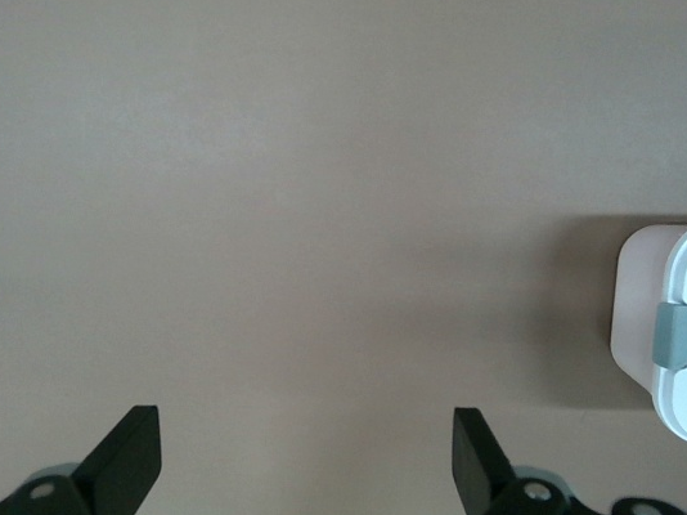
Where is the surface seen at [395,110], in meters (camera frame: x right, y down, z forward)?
(0.063, -0.179, 0.601)

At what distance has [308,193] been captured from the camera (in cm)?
61.5

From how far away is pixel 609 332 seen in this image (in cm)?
64.9

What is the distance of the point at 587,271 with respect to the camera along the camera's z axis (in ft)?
2.091

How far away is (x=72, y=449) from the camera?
659mm

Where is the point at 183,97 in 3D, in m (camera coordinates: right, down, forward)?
(-0.193, -0.193, 0.593)

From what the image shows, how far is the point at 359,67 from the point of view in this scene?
59.3 centimetres

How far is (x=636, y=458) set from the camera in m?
0.679

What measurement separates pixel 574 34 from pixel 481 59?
4.55 inches

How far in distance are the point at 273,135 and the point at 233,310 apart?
225 millimetres

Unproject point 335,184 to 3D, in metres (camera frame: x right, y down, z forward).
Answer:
(-0.010, -0.090, 0.614)

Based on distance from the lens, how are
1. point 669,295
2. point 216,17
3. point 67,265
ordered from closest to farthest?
point 669,295 → point 216,17 → point 67,265

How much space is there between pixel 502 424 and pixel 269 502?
33.0cm

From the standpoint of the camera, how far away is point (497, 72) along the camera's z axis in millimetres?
597

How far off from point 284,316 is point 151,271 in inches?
7.00

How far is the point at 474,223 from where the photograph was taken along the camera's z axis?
0.625 m

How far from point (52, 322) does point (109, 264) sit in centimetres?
10.9

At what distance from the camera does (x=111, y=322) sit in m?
0.634

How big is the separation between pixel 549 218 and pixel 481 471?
56.5 cm

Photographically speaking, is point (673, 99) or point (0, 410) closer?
point (673, 99)

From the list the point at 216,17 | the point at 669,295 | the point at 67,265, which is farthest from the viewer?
the point at 67,265

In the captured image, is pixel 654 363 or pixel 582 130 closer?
pixel 654 363
